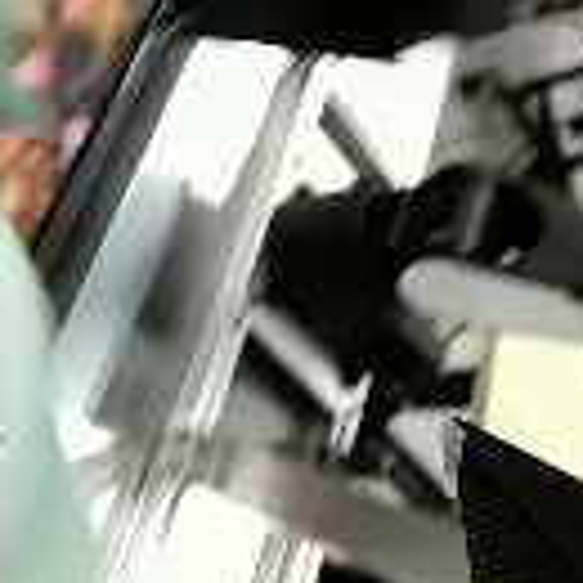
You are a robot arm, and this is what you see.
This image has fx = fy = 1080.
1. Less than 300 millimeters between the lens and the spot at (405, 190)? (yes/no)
no
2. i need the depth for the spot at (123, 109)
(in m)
0.640 meters.
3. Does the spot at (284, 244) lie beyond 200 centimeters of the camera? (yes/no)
no
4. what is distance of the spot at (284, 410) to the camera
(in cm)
I'd estimate 71.5 centimeters.
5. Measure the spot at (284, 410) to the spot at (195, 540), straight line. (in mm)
approx 134 millimeters
